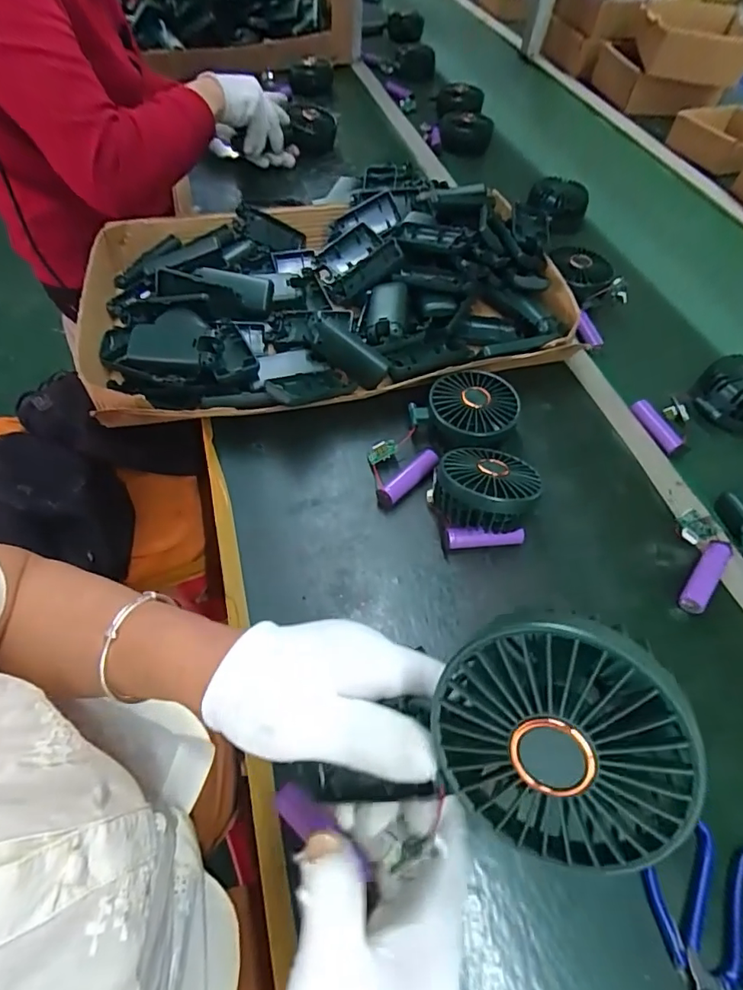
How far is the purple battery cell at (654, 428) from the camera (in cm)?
52.9
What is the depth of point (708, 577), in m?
0.42
